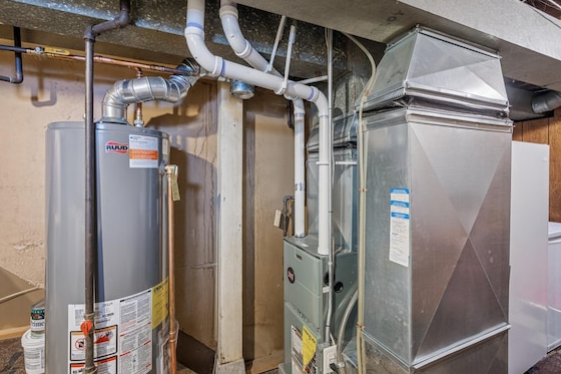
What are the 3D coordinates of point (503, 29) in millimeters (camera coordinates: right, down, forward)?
(1080, -764, 1239)

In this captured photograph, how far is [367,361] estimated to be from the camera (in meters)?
1.24

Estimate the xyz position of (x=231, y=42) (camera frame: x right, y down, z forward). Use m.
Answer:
(-0.23, -0.66, 1.14)

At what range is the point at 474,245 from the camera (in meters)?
1.21

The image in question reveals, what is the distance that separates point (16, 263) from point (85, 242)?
968 millimetres

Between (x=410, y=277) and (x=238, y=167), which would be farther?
(x=238, y=167)

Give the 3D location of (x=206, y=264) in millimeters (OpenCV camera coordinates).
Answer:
(-589, 613, 1987)

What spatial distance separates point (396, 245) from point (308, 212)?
35.2 inches

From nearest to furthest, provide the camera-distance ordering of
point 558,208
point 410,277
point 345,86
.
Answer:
point 410,277 → point 345,86 → point 558,208

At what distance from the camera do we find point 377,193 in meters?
1.19

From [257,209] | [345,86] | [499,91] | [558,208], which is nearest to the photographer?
[499,91]

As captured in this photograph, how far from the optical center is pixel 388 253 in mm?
1143

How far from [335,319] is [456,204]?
89cm

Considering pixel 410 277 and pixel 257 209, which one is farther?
pixel 257 209

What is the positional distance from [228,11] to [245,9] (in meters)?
0.28

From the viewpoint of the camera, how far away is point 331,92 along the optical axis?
55.2 inches

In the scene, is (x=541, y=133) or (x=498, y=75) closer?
(x=498, y=75)

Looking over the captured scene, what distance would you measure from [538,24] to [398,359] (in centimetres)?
184

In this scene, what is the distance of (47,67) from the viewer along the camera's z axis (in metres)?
1.65

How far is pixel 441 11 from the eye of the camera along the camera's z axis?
1059mm

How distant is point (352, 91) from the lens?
5.27 feet

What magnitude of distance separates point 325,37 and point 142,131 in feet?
3.88

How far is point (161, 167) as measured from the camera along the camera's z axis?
4.43 feet
